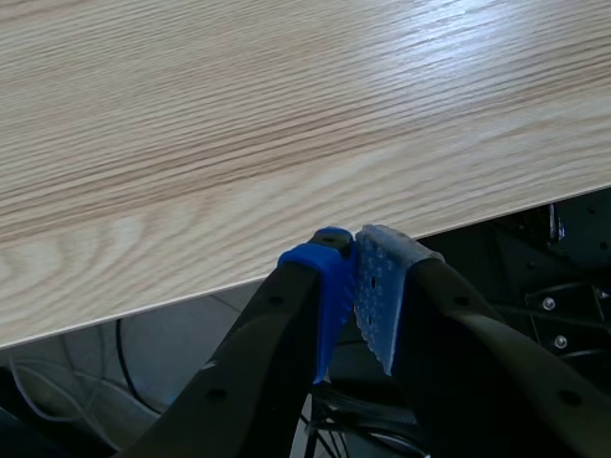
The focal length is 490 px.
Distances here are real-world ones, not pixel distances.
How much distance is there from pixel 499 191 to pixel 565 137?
3.2cm

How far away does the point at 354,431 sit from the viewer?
1.192 feet

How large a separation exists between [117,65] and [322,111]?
0.081 meters

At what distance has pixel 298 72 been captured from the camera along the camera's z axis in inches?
7.18

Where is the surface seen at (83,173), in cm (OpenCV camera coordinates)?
(-8.3, -2.1, 18.4)

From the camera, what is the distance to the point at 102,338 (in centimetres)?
88.4

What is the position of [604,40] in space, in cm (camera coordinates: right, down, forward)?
(11.1, -7.0, 17.7)

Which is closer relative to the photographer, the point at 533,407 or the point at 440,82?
the point at 533,407

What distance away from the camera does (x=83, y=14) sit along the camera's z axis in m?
0.190

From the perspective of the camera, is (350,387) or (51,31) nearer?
(51,31)

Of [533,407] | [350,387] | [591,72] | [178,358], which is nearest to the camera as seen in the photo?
[533,407]

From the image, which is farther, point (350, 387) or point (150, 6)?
point (350, 387)

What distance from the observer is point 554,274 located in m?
0.375

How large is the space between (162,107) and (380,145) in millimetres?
83

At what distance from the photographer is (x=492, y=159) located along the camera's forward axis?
17.5 cm

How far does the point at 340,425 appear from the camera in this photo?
1.221 ft

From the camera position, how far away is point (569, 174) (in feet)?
0.567

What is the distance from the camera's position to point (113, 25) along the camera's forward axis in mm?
189

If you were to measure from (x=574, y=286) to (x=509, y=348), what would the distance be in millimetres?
341

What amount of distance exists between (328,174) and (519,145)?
0.070 metres

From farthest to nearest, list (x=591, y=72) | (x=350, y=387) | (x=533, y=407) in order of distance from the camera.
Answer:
(x=350, y=387) > (x=591, y=72) > (x=533, y=407)

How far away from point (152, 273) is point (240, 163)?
0.051 metres

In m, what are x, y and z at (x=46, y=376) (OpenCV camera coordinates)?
(-0.466, 0.266, 0.882)
